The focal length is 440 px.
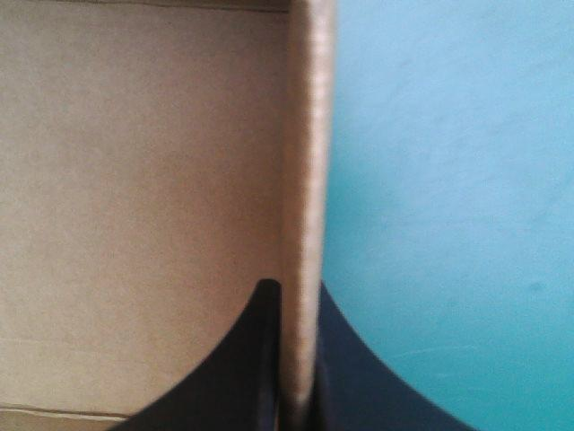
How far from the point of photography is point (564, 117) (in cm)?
17.7

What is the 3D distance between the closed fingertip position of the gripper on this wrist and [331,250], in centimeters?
7.3

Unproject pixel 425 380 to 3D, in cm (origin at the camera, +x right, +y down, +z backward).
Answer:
(6.4, 8.5, -20.5)

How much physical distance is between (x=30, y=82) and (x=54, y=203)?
47 millimetres

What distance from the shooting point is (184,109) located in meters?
0.165

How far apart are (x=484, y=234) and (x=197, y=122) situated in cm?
12.8

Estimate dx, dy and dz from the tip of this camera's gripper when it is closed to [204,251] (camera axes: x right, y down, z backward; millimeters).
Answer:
(-35, -9, -59)

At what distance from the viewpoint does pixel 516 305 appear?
0.197m

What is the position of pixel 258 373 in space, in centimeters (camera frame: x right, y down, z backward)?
(-0.5, 3.0, -7.5)

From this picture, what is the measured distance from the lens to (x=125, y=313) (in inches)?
7.51

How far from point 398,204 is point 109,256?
12.2 cm

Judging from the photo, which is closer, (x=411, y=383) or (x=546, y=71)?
(x=546, y=71)

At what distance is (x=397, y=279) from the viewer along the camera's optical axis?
0.195 metres

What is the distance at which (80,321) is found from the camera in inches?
7.59

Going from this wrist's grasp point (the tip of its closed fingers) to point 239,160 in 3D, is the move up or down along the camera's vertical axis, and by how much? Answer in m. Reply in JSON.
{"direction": "up", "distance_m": 0.045}

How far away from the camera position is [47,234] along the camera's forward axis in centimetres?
18.2

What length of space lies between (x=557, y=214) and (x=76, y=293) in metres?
0.205

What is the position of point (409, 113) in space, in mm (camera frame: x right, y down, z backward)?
(49, -32, -177)

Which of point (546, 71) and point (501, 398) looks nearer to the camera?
point (546, 71)

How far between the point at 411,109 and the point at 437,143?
0.017 meters

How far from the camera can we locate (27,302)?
7.53 inches

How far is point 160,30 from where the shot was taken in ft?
0.519

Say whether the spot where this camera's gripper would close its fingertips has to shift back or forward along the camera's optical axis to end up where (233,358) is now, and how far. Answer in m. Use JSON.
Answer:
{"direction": "back", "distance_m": 0.043}

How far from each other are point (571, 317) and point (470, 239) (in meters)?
0.060
